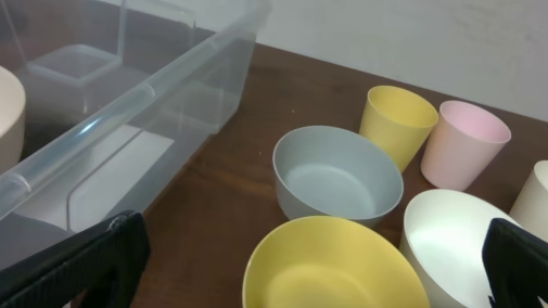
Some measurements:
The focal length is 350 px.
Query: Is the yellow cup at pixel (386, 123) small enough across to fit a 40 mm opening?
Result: No.
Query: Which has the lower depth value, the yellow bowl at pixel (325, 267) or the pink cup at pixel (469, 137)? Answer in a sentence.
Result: Looking at the yellow bowl at pixel (325, 267) and the pink cup at pixel (469, 137), the camera sits closer to the yellow bowl.
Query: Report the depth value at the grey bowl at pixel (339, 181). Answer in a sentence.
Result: Along the camera's viewing axis, the grey bowl at pixel (339, 181) is 362 mm out.
